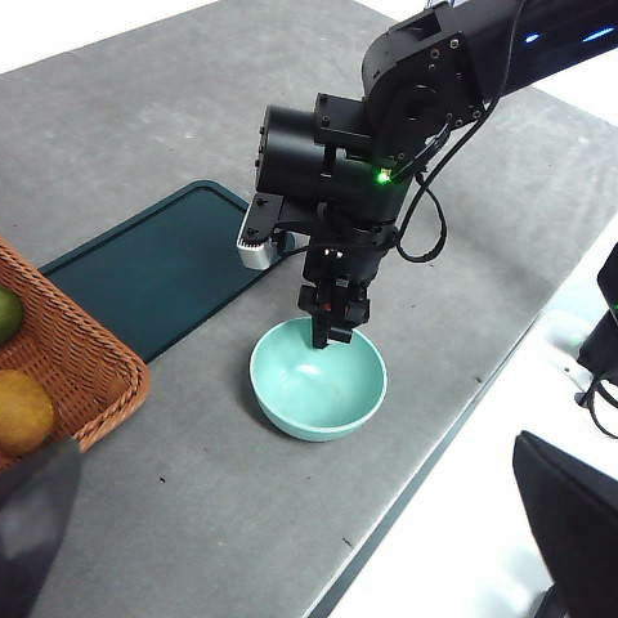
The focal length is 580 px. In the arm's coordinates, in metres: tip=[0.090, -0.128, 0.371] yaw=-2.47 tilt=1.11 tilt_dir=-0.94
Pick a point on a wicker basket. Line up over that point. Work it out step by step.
Wicker basket: at (98, 374)
Spot straight below the gripper: below the image
Offset right in the image: about -0.151 m
Offset up in the image: about 0.243 m
Image right, in the arm's axes = (cos(yaw), sin(yaw)) = (cos(-2.47), sin(-2.47)) = (-0.783, -0.622)
Image up, in the arm's axes = (-sin(yaw), cos(yaw)) = (0.622, -0.783)
Move = offset right * image right + offset up * image up = -0.151 * (-0.783, -0.622) + 0.243 * (0.622, -0.783) = (0.269, -0.096) m
Target = tip + move = (0.090, -0.128) + (0.269, -0.096) = (0.359, -0.224) m
Length of the move = sqrt(0.269^2 + (-0.096)^2) = 0.286 m
Already lined up (within 0.02 m)? 0.286 >= 0.02, so no
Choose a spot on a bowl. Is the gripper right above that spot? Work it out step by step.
Bowl: at (318, 381)
Spot straight below the gripper: below the image
Offset right in the image: about 0.043 m
Offset up in the image: about 0.268 m
Image right, in the arm's axes = (cos(yaw), sin(yaw)) = (cos(-2.47), sin(-2.47)) = (-0.783, -0.622)
Image up, in the arm's axes = (-sin(yaw), cos(yaw)) = (0.622, -0.783)
Move = offset right * image right + offset up * image up = 0.043 * (-0.783, -0.622) + 0.268 * (0.622, -0.783) = (0.133, -0.237) m
Target = tip + move = (0.090, -0.128) + (0.133, -0.237) = (0.223, -0.365) m
Length of the move = sqrt(0.133^2 + (-0.237)^2) = 0.272 m
Lined up (within 0.02 m)? 0.272 >= 0.02, so no
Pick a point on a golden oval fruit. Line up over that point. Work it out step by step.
Golden oval fruit: at (13, 410)
Spot straight below the gripper: below the image
Offset right in the image: about -0.199 m
Offset up in the image: about 0.190 m
Image right, in the arm's axes = (cos(yaw), sin(yaw)) = (cos(-2.47), sin(-2.47)) = (-0.783, -0.622)
Image up, in the arm's axes = (-sin(yaw), cos(yaw)) = (0.622, -0.783)
Move = offset right * image right + offset up * image up = -0.199 * (-0.783, -0.622) + 0.190 * (0.622, -0.783) = (0.274, -0.025) m
Target = tip + move = (0.090, -0.128) + (0.274, -0.025) = (0.364, -0.153) m
Length of the move = sqrt(0.274^2 + (-0.025)^2) = 0.275 m
Already lined up (within 0.02 m)? 0.275 >= 0.02, so no
